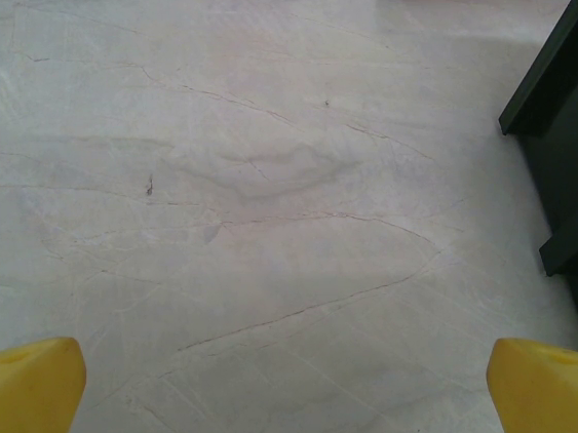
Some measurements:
Q: fingertip offset to the black bin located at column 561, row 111 in gripper frame? A rough figure will do. Reply in plain English.
A: For the tool tip to get to the black bin, move it 13 cm to the right, 3 cm up and 12 cm forward.
